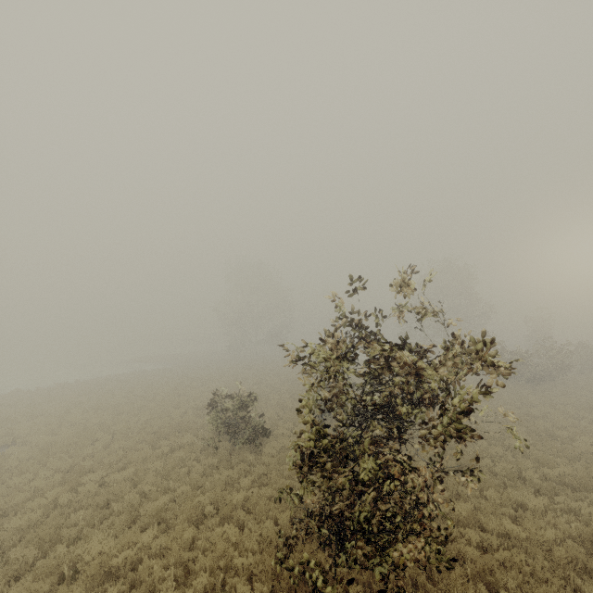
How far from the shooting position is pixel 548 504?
30.9ft

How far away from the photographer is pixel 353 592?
662 centimetres

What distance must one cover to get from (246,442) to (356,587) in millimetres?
7410

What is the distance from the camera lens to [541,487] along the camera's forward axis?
10.3 m

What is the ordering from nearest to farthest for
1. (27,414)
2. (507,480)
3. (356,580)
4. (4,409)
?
(356,580) → (507,480) → (27,414) → (4,409)

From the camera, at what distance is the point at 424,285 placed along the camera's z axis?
5.09 meters

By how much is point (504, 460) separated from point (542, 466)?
4.07 ft

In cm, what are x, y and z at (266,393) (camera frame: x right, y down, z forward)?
(-251, 806, 2469)

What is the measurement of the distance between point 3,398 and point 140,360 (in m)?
27.1

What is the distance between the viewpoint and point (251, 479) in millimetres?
11391

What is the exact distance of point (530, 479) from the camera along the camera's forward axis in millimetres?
11117

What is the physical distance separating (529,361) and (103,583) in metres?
30.9

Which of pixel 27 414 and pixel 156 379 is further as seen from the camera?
pixel 156 379

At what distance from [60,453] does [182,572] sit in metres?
10.7

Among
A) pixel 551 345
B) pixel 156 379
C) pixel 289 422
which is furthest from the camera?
pixel 156 379

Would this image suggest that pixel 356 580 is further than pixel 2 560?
No

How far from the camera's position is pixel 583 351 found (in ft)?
97.2

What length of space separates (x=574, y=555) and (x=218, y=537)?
28.1 feet

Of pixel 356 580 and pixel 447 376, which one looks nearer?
pixel 447 376

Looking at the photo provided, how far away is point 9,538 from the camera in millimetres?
8273

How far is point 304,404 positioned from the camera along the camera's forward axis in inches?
189
